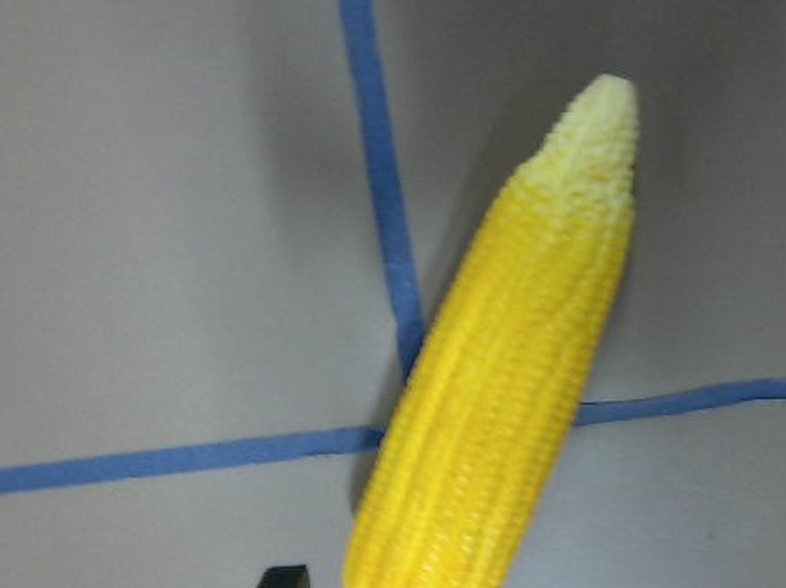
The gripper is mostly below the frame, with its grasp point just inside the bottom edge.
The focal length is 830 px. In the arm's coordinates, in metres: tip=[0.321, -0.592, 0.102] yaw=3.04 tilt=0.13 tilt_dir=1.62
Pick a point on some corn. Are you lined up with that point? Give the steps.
Corn: pixel (498, 387)
Going straight down, the gripper lands at: (531, 414)
Gap right in the image ~ -0.010 m
Gap up in the image ~ 0.008 m
Image right, in the arm's axes = (cos(yaw), sin(yaw)) = (cos(3.04), sin(3.04)) = (-0.995, 0.101)
Image up, in the arm's axes = (-sin(yaw), cos(yaw)) = (-0.101, -0.995)
Move = gap right * image right + gap up * image up = -0.010 * (-0.995, 0.101) + 0.008 * (-0.101, -0.995) = (0.009, -0.009) m
New position = tip + move = (0.321, -0.592) + (0.009, -0.009) = (0.330, -0.601) m
Length of the move = sqrt(0.009**2 + (-0.009)**2) = 0.013 m
Lined up (within 0.02 m)? 0.013 < 0.02, so yes
